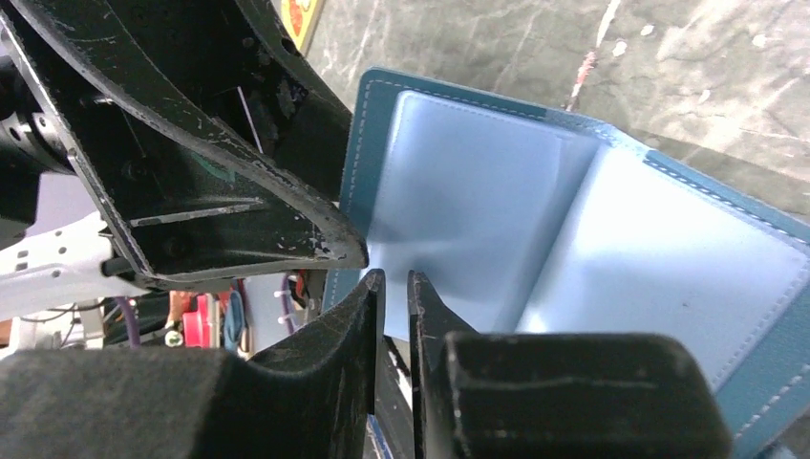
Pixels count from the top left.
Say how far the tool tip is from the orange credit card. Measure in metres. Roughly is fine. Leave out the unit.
0.33

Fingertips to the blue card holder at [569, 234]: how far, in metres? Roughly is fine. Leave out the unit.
0.06

